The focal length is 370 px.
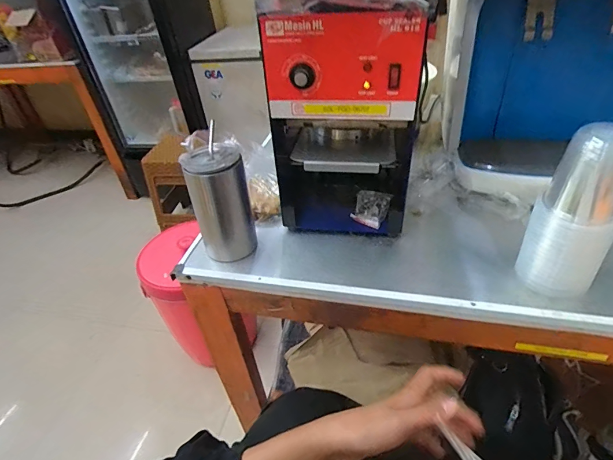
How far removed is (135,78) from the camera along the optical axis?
2147 mm

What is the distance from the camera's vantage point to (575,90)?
60.8 cm

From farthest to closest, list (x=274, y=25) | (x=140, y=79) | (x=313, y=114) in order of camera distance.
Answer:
(x=140, y=79), (x=313, y=114), (x=274, y=25)

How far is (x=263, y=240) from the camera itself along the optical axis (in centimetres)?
64.2

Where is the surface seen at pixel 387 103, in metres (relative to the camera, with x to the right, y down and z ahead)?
(0.105, -0.164, 0.486)

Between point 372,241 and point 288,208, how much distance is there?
151 millimetres

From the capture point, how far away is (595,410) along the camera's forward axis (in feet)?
3.06

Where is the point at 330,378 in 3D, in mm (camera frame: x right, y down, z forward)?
(49, 306, 770)

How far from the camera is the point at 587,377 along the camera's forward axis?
954 millimetres

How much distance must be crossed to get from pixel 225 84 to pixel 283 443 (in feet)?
6.47

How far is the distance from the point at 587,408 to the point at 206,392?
1265mm

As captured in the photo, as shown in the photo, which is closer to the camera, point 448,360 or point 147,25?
point 448,360

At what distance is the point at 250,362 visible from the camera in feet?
2.41

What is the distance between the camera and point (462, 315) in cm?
50.6

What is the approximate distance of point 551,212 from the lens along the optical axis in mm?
463

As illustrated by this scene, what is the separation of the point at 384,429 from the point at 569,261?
13.34 inches

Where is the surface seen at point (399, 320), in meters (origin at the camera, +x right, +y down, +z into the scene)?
(0.136, 0.132, 0.546)

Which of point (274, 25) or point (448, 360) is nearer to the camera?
point (274, 25)

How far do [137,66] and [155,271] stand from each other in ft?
4.74

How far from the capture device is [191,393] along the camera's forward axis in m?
1.49

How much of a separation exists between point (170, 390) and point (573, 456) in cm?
131.4

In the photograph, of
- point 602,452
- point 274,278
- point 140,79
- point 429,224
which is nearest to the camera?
point 274,278

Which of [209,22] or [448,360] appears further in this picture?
[209,22]
